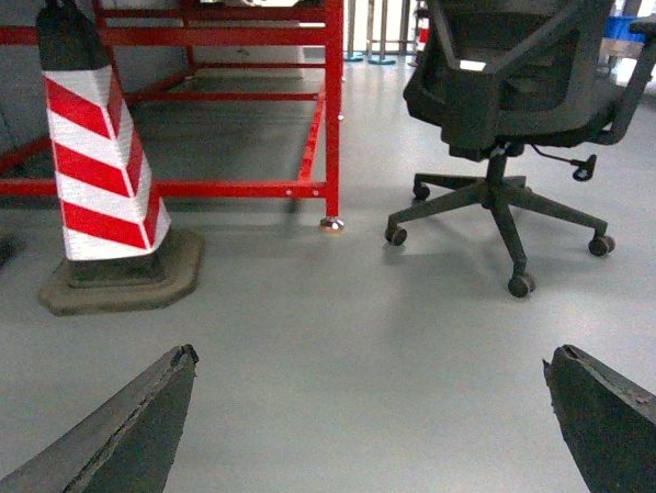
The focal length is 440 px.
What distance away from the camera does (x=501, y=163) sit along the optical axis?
1.264 meters

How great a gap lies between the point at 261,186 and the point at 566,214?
89.2 cm

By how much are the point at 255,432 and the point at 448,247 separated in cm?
79.4

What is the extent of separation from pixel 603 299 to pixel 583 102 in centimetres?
48.2

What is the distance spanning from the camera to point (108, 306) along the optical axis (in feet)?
3.369

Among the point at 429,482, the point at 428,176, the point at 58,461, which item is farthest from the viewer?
the point at 428,176

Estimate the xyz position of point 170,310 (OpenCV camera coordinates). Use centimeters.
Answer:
(-37.6, 15.3, 104.4)

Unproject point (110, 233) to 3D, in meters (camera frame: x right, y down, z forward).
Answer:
(-0.510, -0.030, 1.027)

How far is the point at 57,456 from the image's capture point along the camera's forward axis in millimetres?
68

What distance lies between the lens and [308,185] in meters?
1.332

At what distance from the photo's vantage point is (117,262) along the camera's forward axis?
1057 millimetres

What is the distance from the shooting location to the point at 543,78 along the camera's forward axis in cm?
97.9

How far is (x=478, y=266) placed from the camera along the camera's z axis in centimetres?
121.5

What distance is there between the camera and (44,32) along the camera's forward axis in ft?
2.844

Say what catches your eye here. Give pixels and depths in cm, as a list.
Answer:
- office chair (507,85): 101.5 cm

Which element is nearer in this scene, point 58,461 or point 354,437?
point 58,461

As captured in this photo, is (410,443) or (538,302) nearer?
(410,443)

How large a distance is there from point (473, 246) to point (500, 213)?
143 mm
